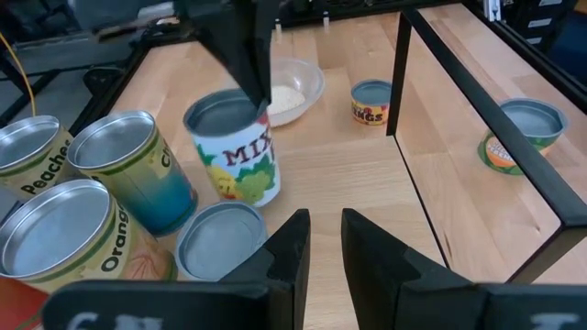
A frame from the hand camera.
> In the real world, how wide is the mixed-vegetable can at 237,157?
(a) 11.4 cm (b) 5.6 cm (c) 23.0 cm
b
> If I'm looking through this camera, how far away is the mixed-vegetable can at 237,157?
(a) 22.4 cm (b) 13.4 cm
a
